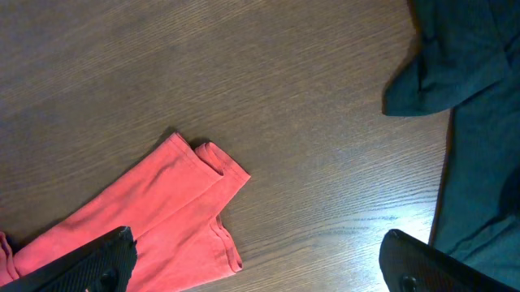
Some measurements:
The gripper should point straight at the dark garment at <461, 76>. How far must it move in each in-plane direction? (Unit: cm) 21 cm to the right, 2 cm up
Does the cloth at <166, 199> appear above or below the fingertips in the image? Above
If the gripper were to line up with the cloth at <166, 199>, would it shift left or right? Left
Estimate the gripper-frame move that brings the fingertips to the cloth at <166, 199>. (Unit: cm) 11 cm to the left, 12 cm down, 18 cm forward
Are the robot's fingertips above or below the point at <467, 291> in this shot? Above
